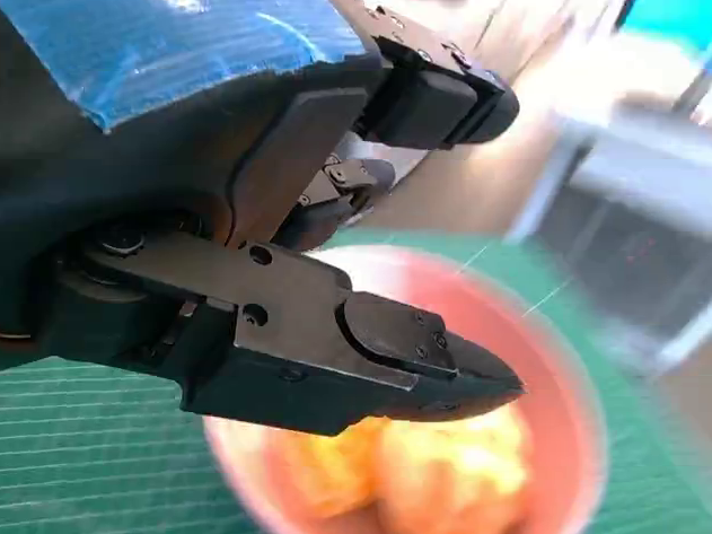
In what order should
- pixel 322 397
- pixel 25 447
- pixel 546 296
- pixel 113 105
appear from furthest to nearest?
pixel 546 296
pixel 25 447
pixel 322 397
pixel 113 105

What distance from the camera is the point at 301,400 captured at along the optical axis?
0.076 meters

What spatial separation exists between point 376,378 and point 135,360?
39mm

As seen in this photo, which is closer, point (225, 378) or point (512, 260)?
point (225, 378)

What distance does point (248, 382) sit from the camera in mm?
70

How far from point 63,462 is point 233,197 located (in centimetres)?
26.3

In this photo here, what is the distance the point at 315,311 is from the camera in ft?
0.249

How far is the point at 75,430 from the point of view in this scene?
0.264 metres

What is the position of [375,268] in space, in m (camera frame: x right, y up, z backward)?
(0.013, -0.001, -0.307)

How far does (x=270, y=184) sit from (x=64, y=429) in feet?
0.896

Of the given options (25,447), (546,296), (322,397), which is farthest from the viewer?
(546,296)

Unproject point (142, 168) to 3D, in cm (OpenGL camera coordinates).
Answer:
(-2.7, 1.2, -5.5)

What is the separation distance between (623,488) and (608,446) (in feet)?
0.103

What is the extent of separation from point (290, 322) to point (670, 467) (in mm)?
372

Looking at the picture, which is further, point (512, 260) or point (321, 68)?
point (512, 260)

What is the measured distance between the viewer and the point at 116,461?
25.5 cm

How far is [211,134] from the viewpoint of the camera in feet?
0.190

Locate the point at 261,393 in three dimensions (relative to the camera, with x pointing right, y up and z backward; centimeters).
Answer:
(-1.6, -2.1, -7.3)

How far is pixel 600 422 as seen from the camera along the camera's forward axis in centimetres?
33.6

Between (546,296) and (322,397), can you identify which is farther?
(546,296)

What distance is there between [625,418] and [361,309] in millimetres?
359

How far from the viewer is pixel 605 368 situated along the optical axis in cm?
38.9

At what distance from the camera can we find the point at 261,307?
0.229ft
